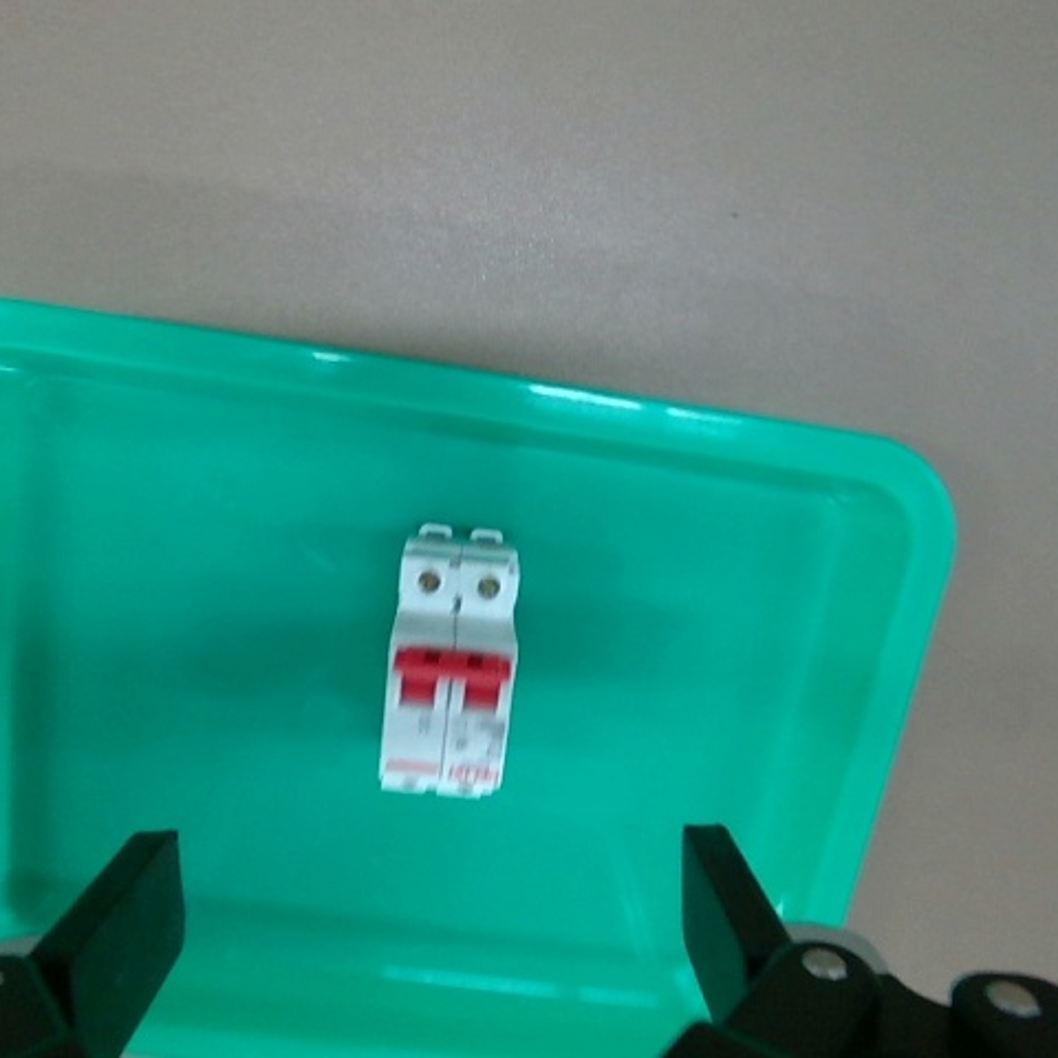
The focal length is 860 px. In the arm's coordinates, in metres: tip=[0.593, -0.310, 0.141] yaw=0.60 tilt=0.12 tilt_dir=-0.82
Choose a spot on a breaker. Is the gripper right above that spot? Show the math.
Breaker: at (452, 662)
Spot straight below the gripper: (441, 690)
Offset right in the picture ≈ 0.003 m
Offset up in the picture ≈ 0.009 m
Picture right, in the arm's axes = (cos(yaw), sin(yaw)) = (cos(0.60), sin(0.60)) = (0.825, 0.565)
Picture up, in the arm's axes = (-sin(yaw), cos(yaw)) = (-0.565, 0.825)
Move = offset right * picture right + offset up * picture up = 0.003 * (0.825, 0.565) + 0.009 * (-0.565, 0.825) = (-0.003, 0.009) m
Target = tip + move = (0.593, -0.310) + (-0.003, 0.009) = (0.590, -0.301) m
Length of the move = sqrt((-0.003)^2 + 0.009^2) = 0.009 m
Lined up (within 0.02 m)? 0.009 < 0.02, so yes
